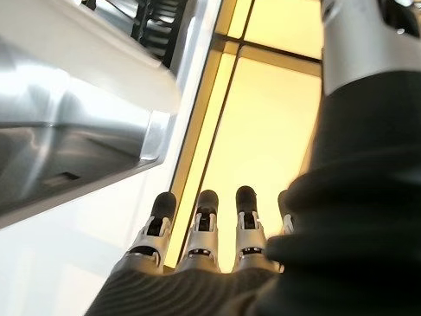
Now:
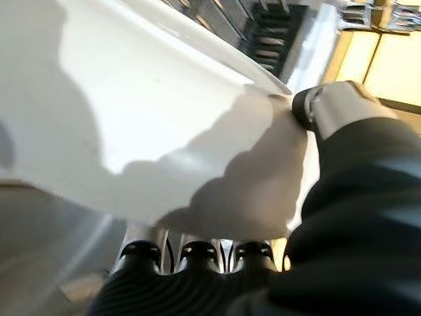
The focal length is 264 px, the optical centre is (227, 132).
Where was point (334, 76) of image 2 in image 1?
[223, 22]
